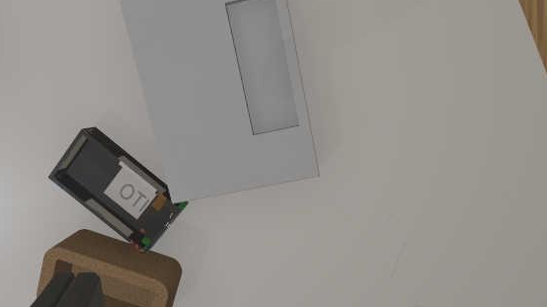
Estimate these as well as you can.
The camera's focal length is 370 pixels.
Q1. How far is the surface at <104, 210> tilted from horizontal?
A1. 88°.

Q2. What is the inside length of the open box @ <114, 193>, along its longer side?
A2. 7.3 centimeters.

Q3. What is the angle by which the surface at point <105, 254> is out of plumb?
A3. 0°.

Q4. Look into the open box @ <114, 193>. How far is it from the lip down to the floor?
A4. 1.4 centimeters.

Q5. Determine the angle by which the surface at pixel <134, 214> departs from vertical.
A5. 90°.

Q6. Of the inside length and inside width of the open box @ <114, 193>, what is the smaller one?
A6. 3.4 centimeters.

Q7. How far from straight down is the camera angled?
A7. 9°.

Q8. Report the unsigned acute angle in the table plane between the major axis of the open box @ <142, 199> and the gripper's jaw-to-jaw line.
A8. 39°.

